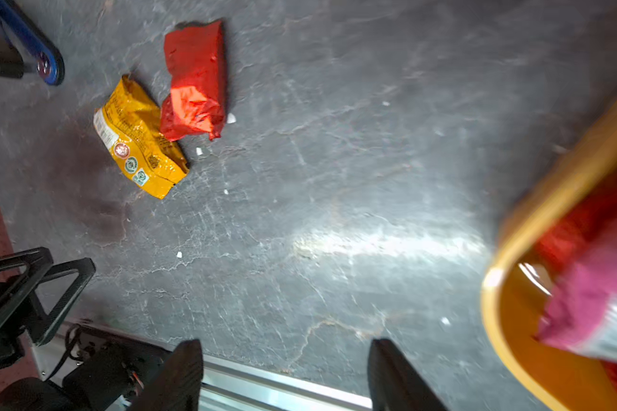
how far the yellow bag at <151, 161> from gripper fingers
Use metres. Just the number.
0.246
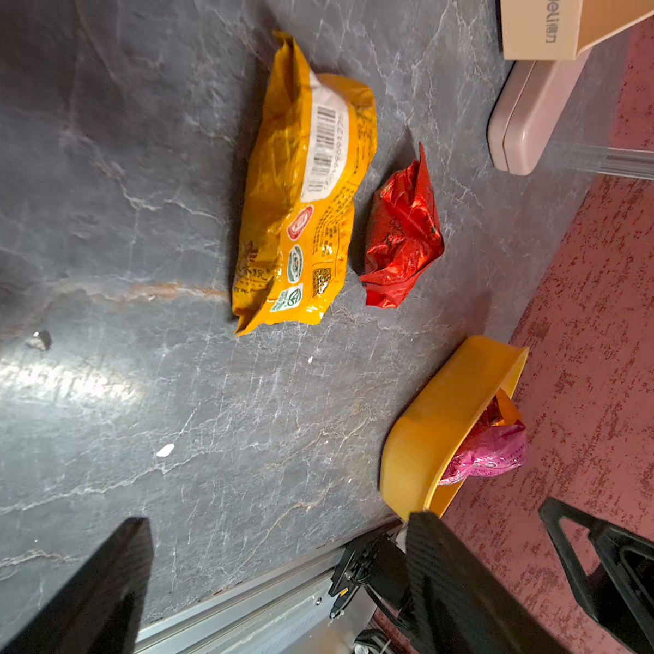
how far the red tea bag at <405, 241> from gripper fingers
Use metres. Just the number.
0.154
